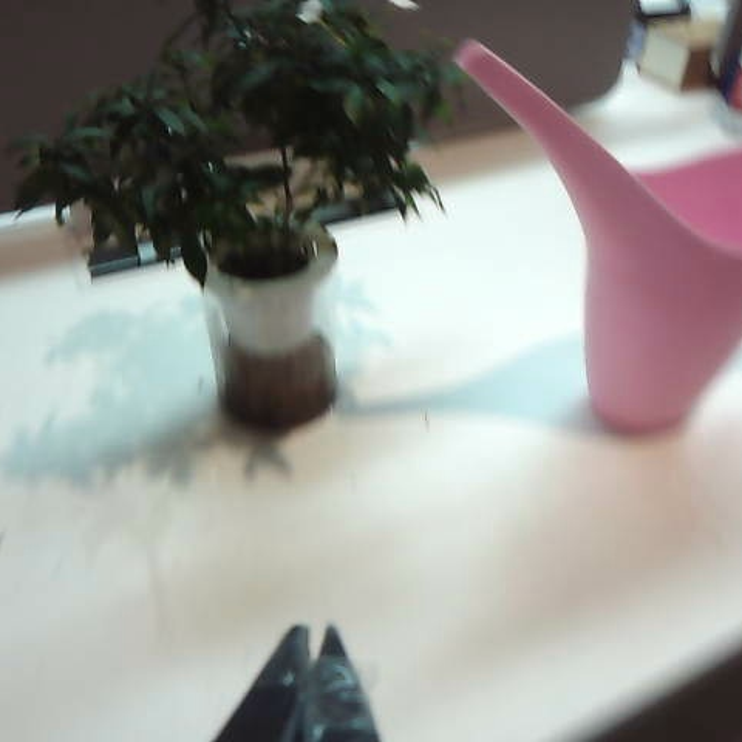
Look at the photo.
Only counting the approach direction, the plant at column 292, row 76 is forward of the fingertip plane by 33.9 centimeters.
The end effector points straight at the plant at column 292, row 76 after shifting 4.2 centimeters to the left and 3.6 centimeters up.
Distance from the claw tips to the watering can at column 673, row 309 is estimated at 43.9 centimeters.
